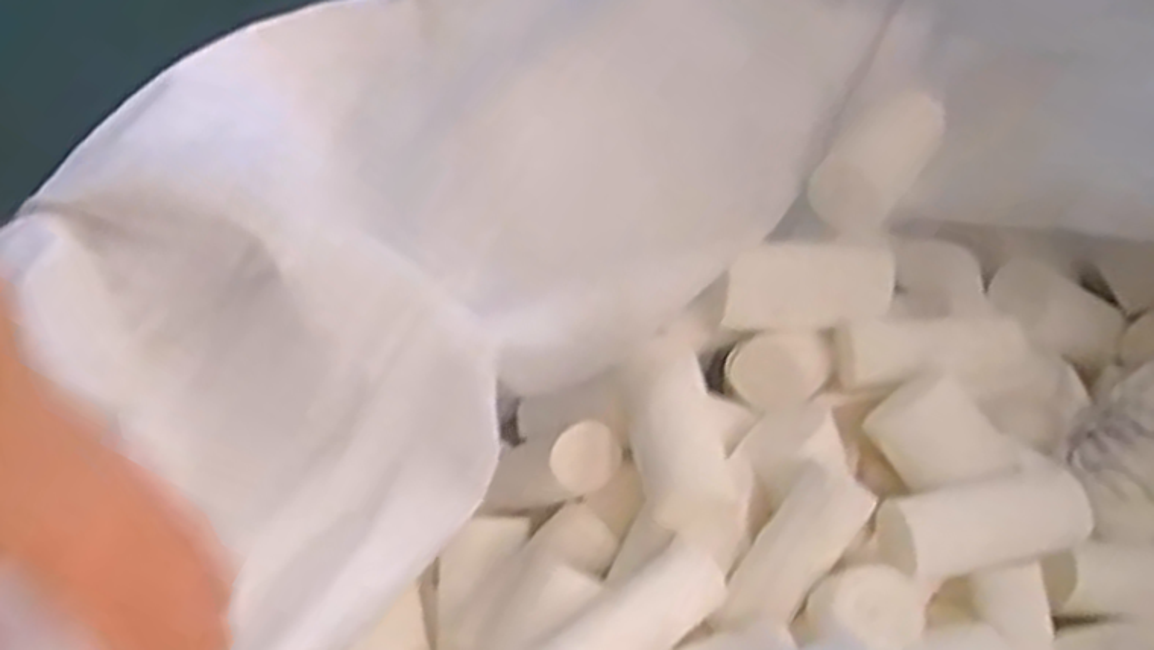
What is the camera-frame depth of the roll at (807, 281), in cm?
74.4
